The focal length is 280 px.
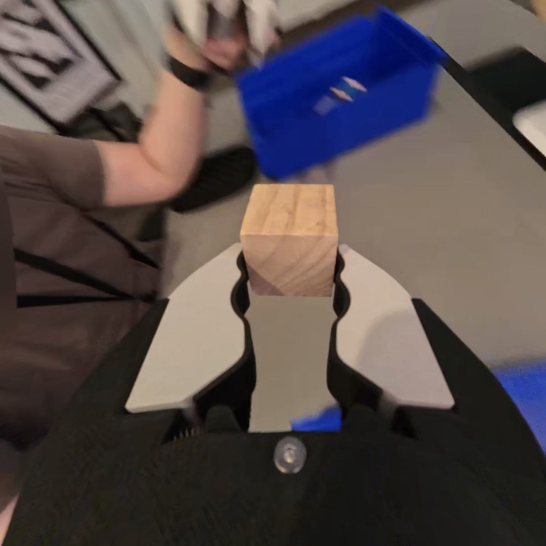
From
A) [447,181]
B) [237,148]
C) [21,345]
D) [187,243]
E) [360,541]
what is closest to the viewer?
[360,541]

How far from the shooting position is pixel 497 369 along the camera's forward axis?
0.262 meters

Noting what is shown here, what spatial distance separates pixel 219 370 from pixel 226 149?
56.3 cm

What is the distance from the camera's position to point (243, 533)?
43 mm

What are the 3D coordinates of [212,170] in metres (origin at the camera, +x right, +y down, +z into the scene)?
(-0.115, -0.200, 0.540)

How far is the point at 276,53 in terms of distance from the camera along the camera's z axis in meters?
2.204

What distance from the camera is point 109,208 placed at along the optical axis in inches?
19.30

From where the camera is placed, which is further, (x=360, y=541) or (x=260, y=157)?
(x=260, y=157)

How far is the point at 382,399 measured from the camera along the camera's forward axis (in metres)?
0.064

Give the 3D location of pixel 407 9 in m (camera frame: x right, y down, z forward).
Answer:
(0.995, -1.956, 1.891)

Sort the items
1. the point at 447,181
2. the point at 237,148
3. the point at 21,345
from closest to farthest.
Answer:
the point at 21,345 → the point at 447,181 → the point at 237,148

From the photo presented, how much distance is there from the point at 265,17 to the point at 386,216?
0.866ft

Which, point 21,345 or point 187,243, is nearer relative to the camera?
point 21,345

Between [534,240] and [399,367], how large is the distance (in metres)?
0.359

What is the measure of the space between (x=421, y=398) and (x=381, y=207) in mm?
371

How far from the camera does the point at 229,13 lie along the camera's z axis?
0.925ft

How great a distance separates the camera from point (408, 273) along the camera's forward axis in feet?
1.094

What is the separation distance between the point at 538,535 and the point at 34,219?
0.511 m

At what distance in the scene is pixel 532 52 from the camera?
410mm

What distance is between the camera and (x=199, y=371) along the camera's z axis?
72mm

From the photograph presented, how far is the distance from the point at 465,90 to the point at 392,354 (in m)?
0.563

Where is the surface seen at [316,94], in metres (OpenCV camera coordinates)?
(0.091, -0.366, 0.542)

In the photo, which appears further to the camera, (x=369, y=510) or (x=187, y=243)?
(x=187, y=243)
